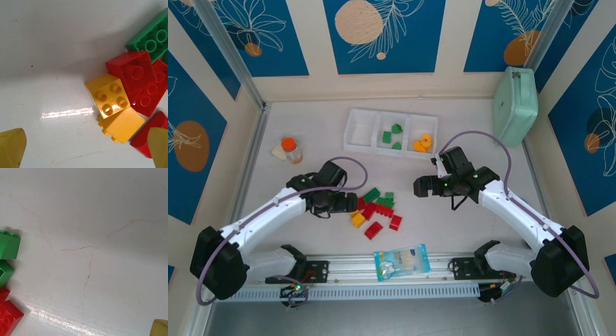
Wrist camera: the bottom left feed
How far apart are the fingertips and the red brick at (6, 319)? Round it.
around 15 cm
